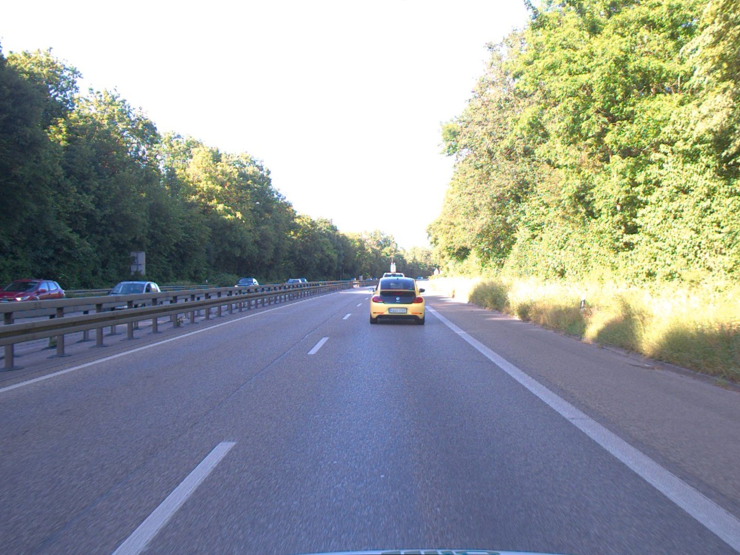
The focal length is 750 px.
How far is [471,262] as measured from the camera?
7888 cm

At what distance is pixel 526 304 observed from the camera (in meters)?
26.8

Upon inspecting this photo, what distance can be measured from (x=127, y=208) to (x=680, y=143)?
48223 millimetres

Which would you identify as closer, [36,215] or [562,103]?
[562,103]

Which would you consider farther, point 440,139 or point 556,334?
point 440,139

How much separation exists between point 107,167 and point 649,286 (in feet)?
180

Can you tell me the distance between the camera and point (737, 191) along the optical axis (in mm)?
18524

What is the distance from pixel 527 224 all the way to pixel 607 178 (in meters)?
15.2

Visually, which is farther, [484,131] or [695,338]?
[484,131]

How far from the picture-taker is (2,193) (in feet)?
147

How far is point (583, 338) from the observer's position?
19.6 metres

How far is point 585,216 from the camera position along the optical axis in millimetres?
31194

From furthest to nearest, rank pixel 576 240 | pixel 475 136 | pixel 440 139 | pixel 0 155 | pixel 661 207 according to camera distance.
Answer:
pixel 440 139 → pixel 475 136 → pixel 0 155 → pixel 576 240 → pixel 661 207

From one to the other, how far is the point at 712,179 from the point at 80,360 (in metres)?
15.8

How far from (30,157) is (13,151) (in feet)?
12.6

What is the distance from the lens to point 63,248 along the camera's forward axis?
52505 mm

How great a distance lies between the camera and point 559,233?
36.0m

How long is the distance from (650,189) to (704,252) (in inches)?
191

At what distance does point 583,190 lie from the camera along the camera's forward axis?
30704mm

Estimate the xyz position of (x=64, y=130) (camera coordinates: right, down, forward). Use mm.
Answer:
(-25424, -11669, 63233)

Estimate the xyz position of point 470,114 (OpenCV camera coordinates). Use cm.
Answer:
(739, -1143, 5461)

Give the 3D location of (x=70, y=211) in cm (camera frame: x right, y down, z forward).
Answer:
(-2142, -452, 5442)

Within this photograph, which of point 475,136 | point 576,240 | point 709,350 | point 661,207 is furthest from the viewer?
point 475,136
